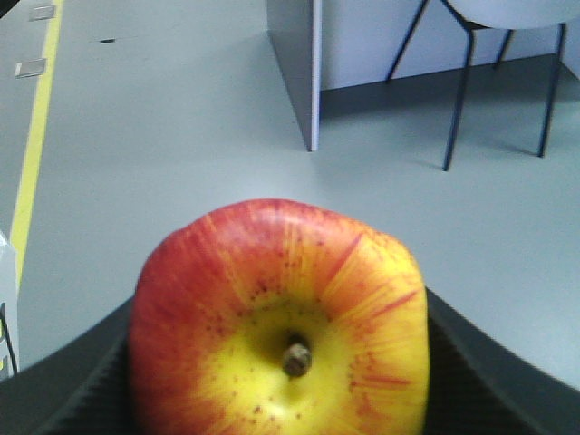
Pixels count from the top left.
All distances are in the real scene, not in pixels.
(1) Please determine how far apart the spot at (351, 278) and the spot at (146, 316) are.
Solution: 0.04 m.
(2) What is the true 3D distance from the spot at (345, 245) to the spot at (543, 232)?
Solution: 1.55 m.
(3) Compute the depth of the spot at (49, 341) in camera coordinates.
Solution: 1.26 m.
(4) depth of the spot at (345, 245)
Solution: 0.10 m.
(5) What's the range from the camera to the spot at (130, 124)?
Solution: 1.77 m.
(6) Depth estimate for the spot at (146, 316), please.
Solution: 0.09 m.
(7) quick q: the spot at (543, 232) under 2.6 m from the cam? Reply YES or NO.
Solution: YES.
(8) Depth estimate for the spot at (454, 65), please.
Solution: 1.89 m.
